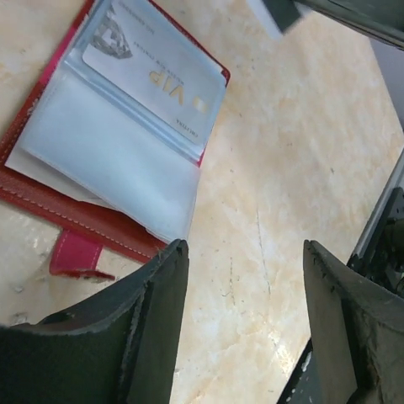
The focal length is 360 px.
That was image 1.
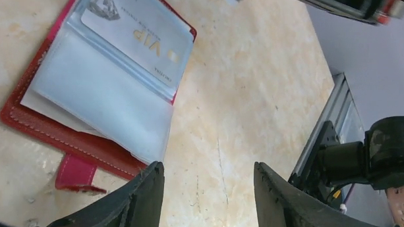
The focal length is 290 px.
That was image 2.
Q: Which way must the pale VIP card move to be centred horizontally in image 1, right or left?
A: Right.
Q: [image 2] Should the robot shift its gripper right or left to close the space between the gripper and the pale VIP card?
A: Left.
